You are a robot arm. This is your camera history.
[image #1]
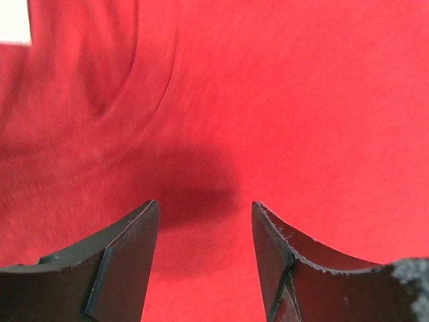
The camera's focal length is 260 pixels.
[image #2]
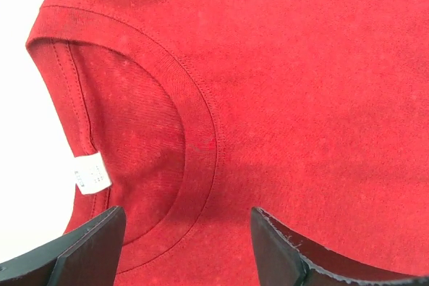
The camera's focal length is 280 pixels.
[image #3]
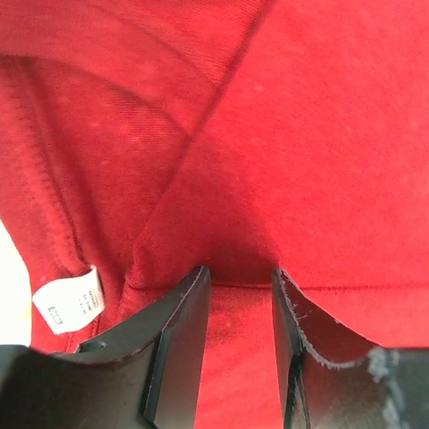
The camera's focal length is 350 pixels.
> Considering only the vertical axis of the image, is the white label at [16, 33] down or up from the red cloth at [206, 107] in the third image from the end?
up
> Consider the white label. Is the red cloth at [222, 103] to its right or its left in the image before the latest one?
right
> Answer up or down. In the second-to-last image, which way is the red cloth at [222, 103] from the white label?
up
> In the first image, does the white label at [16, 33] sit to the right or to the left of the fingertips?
left
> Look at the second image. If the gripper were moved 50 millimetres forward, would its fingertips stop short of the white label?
no
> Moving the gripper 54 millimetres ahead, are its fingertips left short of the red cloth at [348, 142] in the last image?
no
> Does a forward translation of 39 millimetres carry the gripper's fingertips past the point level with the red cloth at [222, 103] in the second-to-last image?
no
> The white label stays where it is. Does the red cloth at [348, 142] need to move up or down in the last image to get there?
down
